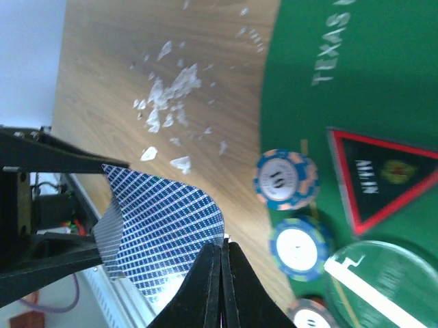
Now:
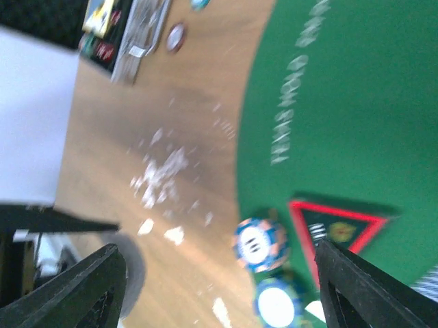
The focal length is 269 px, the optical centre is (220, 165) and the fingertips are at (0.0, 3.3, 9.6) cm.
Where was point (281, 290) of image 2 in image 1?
[305, 232]
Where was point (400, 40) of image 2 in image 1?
out of view
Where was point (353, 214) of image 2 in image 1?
[417, 150]
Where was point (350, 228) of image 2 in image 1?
[409, 168]
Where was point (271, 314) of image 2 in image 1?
[290, 256]
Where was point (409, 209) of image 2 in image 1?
out of view
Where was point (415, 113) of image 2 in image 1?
out of view
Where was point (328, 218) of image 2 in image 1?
[380, 154]
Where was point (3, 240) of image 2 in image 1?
out of view
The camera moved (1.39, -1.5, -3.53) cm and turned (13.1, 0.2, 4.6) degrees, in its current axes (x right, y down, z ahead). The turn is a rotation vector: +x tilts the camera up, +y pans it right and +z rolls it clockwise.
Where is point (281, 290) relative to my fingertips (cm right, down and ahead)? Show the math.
In image 1: (305, 232)
Lens distortion: small
Corrected for the turn = (305, 232) rotated by (-13.1, -0.2, -4.6) degrees = (319, 294)
Shift in x = 319 - 281 = 38 px
Pixels from centre = 319 - 220 = 99 px
Depth = (focal length * move right - pixels from centre * move ahead) / shift = (269 * 1.39 - 99 * (-3.53)) / 38 = (373.91 - (-349.47)) / 38 = 723.38 / 38 = 19.0 cm
Right of the camera = (x - centre x) * depth / focal length = (281 - 220) * 19.0 / 269 = 4.3 cm
Down from the camera = (y - centre y) * depth / focal length = (290 - 165) * 19.0 / 269 = 8.8 cm
Offset = (right, down, depth) - fingertips = (4.3, 8.8, 19.0) - (0.0, 3.3, 9.6) = (4.3, 5.5, 9.4) cm
Would the fingertips close on that exact spot? no
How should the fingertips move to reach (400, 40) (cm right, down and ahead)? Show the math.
In image 1: out of view, so can't triangulate
Depth ≈ 16.2 cm
Right of the camera ≈ 11.0 cm
Down from the camera ≈ -7.6 cm
Offset = (right, down, depth) - fingertips = (11.0, -7.6, 16.2) - (0.0, 3.3, 9.6) = (11.0, -10.9, 6.6) cm
Would the fingertips close on that exact spot? no
